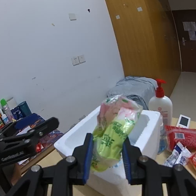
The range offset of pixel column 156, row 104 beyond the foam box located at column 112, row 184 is 20.1 centimeters.
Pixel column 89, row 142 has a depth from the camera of 10.3 centimeters.
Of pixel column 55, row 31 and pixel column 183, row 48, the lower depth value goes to pixel column 55, row 31.
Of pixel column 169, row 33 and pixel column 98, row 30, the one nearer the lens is pixel column 98, row 30.
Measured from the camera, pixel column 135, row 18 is 127.2 centimeters away.
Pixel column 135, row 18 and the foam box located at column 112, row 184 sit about 171.2 centimeters from each other.
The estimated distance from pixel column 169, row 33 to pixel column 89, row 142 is 272.5 centimeters.
